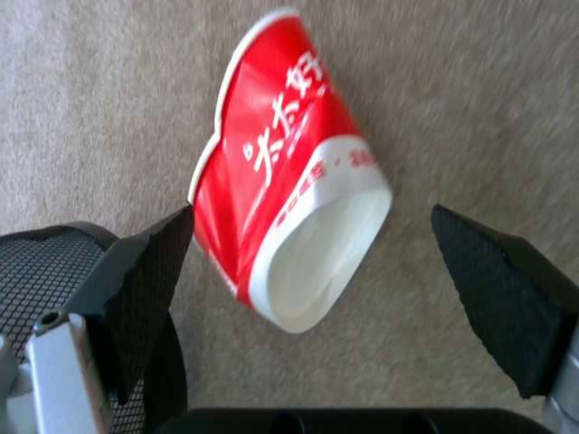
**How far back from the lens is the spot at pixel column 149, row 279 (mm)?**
92 mm

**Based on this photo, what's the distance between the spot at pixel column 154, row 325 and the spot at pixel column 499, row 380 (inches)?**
7.5 in

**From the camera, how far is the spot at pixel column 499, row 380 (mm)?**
171 mm

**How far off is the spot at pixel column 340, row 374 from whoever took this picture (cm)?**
21.1 cm

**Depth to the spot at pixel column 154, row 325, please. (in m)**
0.094 m

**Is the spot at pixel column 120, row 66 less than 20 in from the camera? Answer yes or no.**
yes

